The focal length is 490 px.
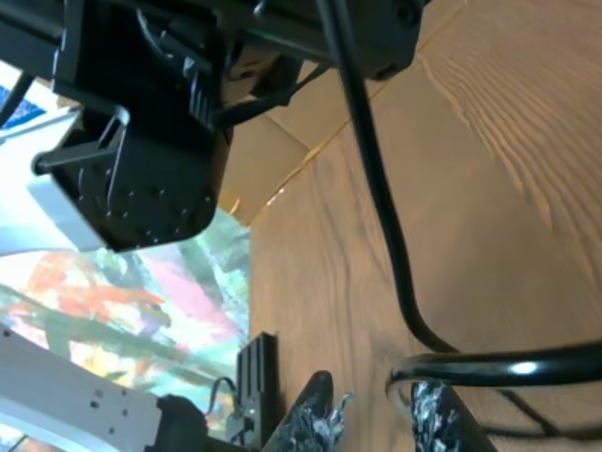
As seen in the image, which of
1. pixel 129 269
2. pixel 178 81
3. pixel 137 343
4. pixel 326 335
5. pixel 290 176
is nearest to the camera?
pixel 178 81

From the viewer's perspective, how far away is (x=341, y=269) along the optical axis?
665 millimetres

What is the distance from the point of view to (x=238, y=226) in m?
1.121

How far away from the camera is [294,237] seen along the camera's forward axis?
833mm

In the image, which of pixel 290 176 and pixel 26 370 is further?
pixel 290 176

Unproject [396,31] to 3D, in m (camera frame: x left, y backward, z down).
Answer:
(-0.024, -0.119, -0.048)

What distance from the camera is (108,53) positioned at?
0.191 meters

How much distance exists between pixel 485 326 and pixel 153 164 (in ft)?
1.090

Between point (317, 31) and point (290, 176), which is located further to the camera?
point (290, 176)

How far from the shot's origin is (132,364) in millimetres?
1372

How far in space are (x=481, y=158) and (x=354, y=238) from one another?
209mm

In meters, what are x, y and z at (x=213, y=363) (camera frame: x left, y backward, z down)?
(0.237, -1.388, 0.379)

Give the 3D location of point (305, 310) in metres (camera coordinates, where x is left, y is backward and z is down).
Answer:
(-0.008, -0.685, 0.117)

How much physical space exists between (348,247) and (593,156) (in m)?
0.341

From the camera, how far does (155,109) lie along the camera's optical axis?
203 mm

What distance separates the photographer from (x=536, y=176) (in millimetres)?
471

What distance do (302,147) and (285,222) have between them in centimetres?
16.3

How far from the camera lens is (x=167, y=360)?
54.01 inches

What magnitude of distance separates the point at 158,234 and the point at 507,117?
1.527ft

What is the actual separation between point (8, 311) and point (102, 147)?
3.892 ft

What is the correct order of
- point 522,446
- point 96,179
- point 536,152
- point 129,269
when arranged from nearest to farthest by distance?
point 96,179, point 522,446, point 536,152, point 129,269

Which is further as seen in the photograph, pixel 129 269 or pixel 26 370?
pixel 129 269

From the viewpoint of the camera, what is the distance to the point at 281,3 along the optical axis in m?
0.107
